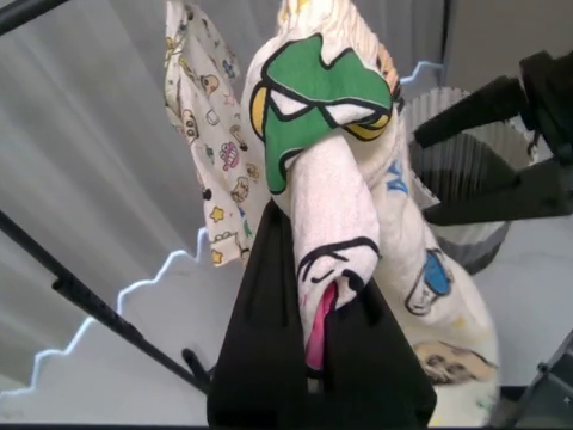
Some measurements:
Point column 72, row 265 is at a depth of 1.294 meters.
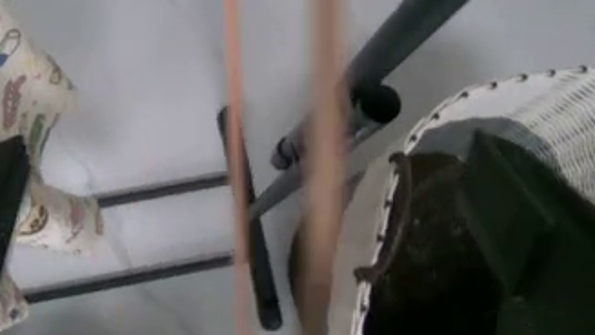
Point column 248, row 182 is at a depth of 1.088 meters.
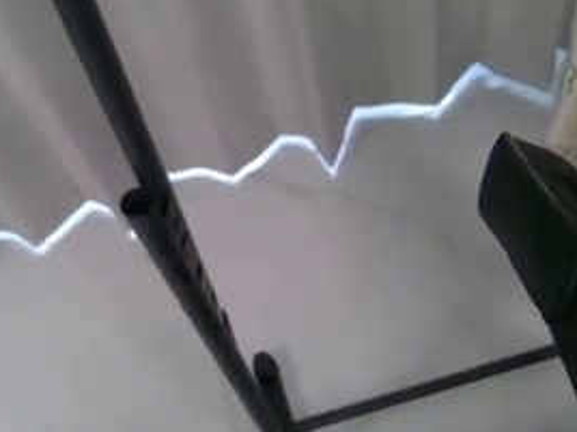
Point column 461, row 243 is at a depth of 1.246 meters.
